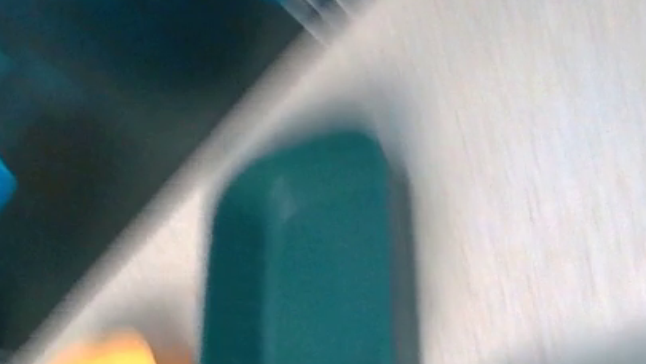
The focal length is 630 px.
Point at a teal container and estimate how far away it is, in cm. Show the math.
Pixel: (305, 291)
Edge pixels: (204, 290), (415, 290)
Size in the image = 415 − 204 = 211 px
Actual size ≈ 16.6 cm
Depth = focal length × actual size ÷ size in the image = 630 × 16.6 ÷ 211 = 49.6 cm
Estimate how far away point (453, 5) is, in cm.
50.8
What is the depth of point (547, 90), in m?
0.442
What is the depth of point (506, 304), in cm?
41.4
